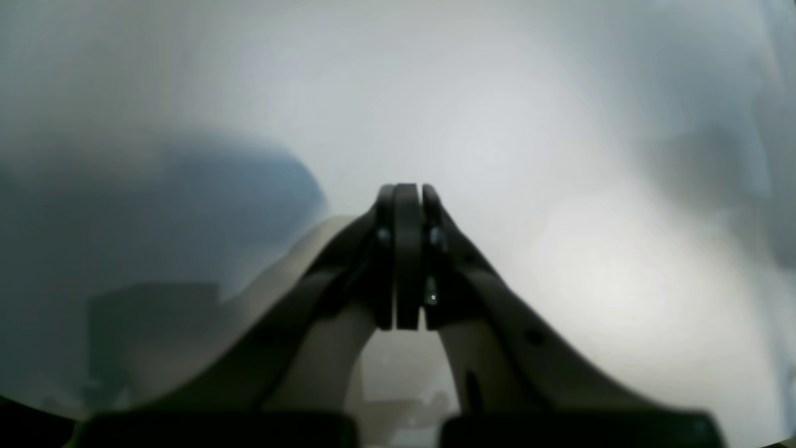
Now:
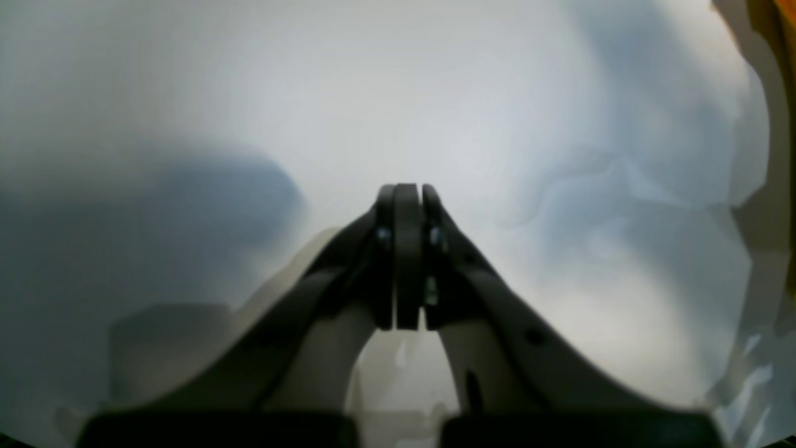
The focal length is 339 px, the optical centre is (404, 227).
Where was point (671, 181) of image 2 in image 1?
[684, 181]
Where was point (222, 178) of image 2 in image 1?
[230, 159]
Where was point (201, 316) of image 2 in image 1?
[204, 299]
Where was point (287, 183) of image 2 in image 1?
[296, 166]
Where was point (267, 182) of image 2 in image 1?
[275, 164]
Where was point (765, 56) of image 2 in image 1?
out of view
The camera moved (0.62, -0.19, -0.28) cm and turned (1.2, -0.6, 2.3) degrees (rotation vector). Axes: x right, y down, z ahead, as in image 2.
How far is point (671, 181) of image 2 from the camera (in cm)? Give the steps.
Match in image 1: (684, 181)
Lens distortion: small
Corrected for the turn = (684, 181) rotated by (-1.2, 0.6, -2.3) degrees = (687, 177)
Shift in x = 687 - 671 = 16 px
Pixels from centre = 687 - 404 = 283 px
Depth = (focal length * move right - pixels from centre * move ahead) / shift = (339 * 0.62 - 283 * (-0.28)) / 16 = (210.18 - (-79.24)) / 16 = 289.42 / 16 = 18.1 cm
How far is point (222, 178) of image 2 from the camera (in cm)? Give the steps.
Match in image 1: (230, 159)
Lens distortion: small
Corrected for the turn = (230, 159) rotated by (-1.2, 0.6, -2.3) degrees = (233, 174)
Shift in x = 233 - 222 = 11 px
Pixels from centre = 233 - 404 = -171 px
Depth = (focal length * move right - pixels from centre * move ahead) / shift = (339 * 0.62 - (-171) * (-0.28)) / 11 = (210.18 - 47.88) / 11 = 162.3 / 11 = 14.8 cm
